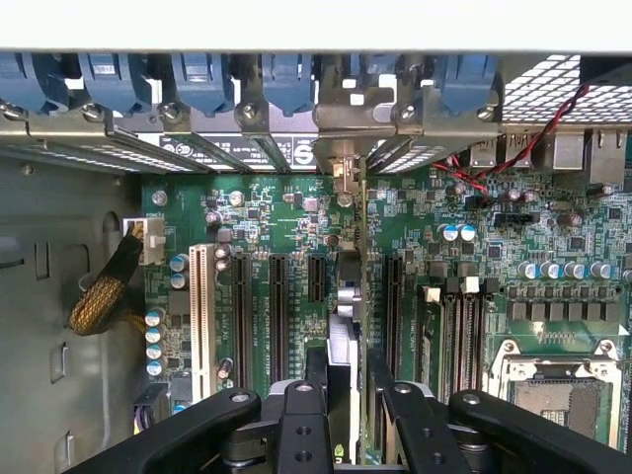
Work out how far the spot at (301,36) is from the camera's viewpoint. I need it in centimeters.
around 5.8 cm
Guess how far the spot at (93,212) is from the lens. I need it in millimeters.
around 178 mm
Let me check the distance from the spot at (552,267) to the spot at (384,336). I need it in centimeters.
around 9.6 cm
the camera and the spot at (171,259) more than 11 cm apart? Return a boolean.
true
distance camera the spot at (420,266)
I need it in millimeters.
around 213 mm
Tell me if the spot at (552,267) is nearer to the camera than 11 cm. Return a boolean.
false
